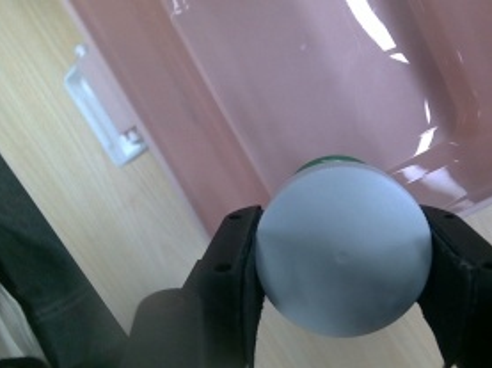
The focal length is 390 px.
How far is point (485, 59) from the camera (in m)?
0.21
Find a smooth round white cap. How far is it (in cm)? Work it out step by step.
Pixel: (343, 235)
Edge pixels: (256, 248), (430, 248)
Span in pixels = 430 − 256 = 174 px
Physical span ≈ 3.7 cm
Distance = focal length × physical span ÷ span in pixels = 390 × 3.7 ÷ 174 = 8.3 cm
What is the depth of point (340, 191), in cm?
8.0
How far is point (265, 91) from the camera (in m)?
0.27
